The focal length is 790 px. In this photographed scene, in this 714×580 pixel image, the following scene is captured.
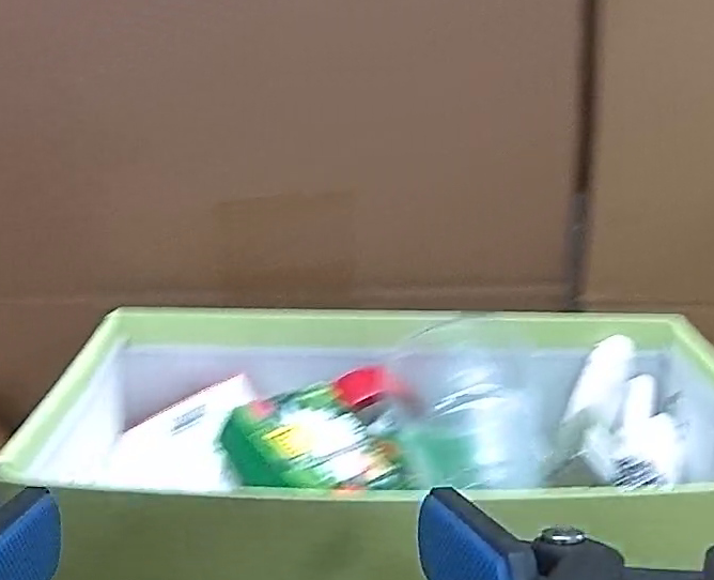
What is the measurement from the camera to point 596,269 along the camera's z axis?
436mm

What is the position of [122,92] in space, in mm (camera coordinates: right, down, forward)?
(-112, -97, 368)

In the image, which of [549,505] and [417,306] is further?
[417,306]

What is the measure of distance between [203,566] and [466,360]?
184 millimetres

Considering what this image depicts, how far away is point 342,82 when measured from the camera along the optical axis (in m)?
0.388

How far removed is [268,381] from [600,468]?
15.9cm

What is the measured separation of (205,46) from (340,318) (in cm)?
14.6

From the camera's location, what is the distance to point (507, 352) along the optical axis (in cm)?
37.7

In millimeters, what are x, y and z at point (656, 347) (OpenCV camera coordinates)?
(151, 27, 378)

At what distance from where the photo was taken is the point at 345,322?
0.372 metres

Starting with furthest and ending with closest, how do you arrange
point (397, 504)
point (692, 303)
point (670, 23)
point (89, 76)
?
point (692, 303) > point (670, 23) > point (89, 76) > point (397, 504)

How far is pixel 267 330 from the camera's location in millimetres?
372

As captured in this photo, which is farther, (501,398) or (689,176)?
(689,176)

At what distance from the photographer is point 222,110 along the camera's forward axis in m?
0.380

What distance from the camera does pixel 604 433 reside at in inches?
13.84

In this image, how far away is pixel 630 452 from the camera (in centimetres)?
34.0

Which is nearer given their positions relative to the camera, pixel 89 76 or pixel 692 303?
pixel 89 76

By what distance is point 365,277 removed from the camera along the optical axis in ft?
1.375

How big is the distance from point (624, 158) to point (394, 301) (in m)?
0.151

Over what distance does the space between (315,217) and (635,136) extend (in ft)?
0.603

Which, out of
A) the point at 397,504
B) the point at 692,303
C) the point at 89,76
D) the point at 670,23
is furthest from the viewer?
the point at 692,303

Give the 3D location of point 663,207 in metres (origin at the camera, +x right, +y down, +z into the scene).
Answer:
(0.177, -0.047, 0.433)

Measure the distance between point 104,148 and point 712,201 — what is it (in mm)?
341
